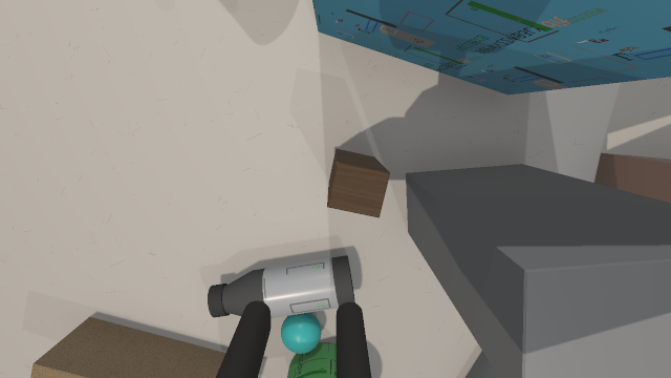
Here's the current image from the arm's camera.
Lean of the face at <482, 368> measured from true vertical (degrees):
0
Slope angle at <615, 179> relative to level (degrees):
90
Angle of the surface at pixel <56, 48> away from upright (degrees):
90
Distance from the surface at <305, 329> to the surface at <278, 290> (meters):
0.050
